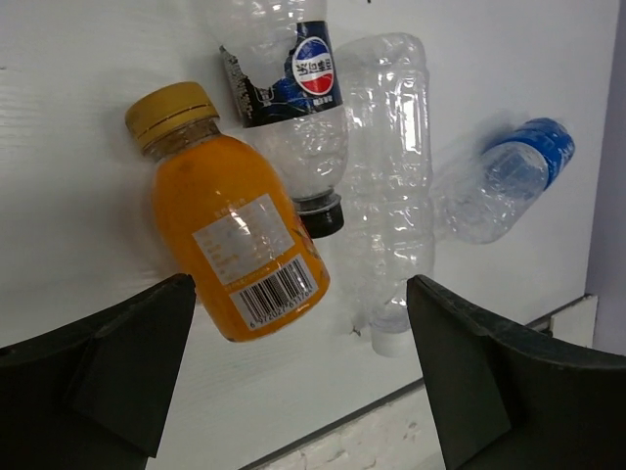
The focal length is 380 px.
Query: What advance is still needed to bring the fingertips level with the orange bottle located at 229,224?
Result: 0.027 metres
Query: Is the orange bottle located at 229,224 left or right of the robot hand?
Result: left
